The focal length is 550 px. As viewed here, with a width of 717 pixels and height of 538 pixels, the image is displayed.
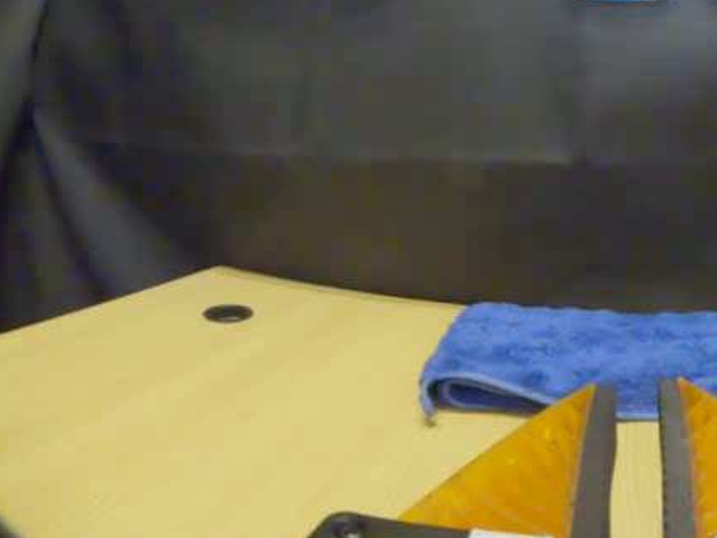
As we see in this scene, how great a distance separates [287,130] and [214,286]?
0.839 ft

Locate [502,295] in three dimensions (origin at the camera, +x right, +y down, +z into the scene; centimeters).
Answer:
(16.8, 3.4, 62.4)

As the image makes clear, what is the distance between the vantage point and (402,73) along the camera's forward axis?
0.586 meters

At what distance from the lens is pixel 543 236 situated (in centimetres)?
57.4

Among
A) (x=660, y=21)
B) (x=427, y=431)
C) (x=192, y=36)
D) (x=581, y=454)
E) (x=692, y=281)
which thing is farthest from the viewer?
(x=192, y=36)

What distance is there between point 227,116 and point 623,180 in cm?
50.8

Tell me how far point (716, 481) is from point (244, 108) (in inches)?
27.04

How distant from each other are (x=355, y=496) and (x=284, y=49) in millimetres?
555

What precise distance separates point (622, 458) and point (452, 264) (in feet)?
1.171

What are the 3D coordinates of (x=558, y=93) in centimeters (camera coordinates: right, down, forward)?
(20.5, -21.1, 51.6)

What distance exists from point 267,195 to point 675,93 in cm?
52.4

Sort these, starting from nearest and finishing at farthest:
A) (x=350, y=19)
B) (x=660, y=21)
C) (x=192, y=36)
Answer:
(x=660, y=21)
(x=350, y=19)
(x=192, y=36)

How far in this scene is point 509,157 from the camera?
0.560 m

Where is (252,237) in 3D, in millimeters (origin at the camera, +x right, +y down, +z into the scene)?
(-153, -41, 765)

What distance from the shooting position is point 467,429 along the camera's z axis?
0.388 metres

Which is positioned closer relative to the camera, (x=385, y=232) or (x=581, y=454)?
(x=581, y=454)

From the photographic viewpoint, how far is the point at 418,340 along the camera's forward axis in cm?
56.2

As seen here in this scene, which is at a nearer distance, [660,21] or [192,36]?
[660,21]

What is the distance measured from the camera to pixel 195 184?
2.483ft

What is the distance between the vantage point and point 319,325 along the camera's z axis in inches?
24.18

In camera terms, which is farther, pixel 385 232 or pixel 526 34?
pixel 385 232

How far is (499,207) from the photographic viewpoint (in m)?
0.584

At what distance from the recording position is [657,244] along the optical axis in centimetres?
51.8
